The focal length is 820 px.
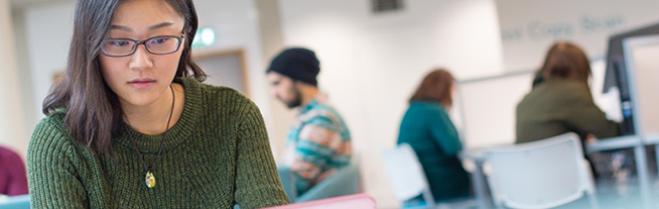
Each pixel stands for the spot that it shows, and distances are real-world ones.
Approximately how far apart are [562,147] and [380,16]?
17.5 feet

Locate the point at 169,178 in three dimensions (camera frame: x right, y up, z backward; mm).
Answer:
(-252, -116, -1288)

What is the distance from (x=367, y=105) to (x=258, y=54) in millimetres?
1303

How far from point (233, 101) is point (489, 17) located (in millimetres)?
7840

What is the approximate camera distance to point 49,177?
3.74 ft

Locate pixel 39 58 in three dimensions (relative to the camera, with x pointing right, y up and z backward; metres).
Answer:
(-3.16, 0.51, -8.89)

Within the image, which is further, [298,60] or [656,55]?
[656,55]

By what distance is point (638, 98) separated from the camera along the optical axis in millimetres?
4098

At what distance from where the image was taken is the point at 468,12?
8.94 metres

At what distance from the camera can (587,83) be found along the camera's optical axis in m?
4.34

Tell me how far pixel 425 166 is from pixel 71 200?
3813 millimetres

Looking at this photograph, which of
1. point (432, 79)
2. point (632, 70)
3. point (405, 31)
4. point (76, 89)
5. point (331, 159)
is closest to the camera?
point (76, 89)

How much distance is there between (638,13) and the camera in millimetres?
9507

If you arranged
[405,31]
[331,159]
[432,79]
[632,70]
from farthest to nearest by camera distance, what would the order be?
[405,31], [432,79], [632,70], [331,159]

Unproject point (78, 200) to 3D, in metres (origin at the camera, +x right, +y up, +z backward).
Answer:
(-0.36, -0.14, -1.16)

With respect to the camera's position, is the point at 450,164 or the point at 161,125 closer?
the point at 161,125

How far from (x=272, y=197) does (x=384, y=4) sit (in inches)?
310

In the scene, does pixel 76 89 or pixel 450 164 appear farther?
pixel 450 164

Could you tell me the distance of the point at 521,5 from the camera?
31.3 feet

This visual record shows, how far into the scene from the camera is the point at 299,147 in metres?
3.21

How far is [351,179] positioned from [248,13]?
597 centimetres

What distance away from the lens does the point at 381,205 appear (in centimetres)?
876

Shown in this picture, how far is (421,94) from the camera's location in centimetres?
491
